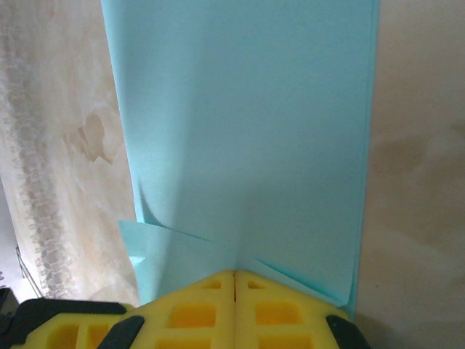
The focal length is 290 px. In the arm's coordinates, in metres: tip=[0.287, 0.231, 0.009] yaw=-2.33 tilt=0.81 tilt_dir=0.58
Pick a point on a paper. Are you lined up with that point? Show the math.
Paper: pixel (244, 96)
Spot straight below the gripper: (238, 283)
Error right in the image ~ 0.002 m
Error up in the image ~ 0.059 m
Image right, in the arm's axes = (cos(yaw), sin(yaw)) = (cos(-2.33), sin(-2.33)) = (-0.688, -0.725)
Image up, in the arm's axes = (-sin(yaw), cos(yaw)) = (0.725, -0.688)
Move = error right * image right + error up * image up = 0.002 * (-0.688, -0.725) + 0.059 * (0.725, -0.688) = (0.041, -0.042) m
New position = tip + move = (0.287, 0.231) + (0.041, -0.042) = (0.328, 0.189) m
Distance to move = sqrt(0.041**2 + (-0.042)**2) = 0.059 m
Lined up (within 0.02 m)? 0.059 >= 0.02, so no
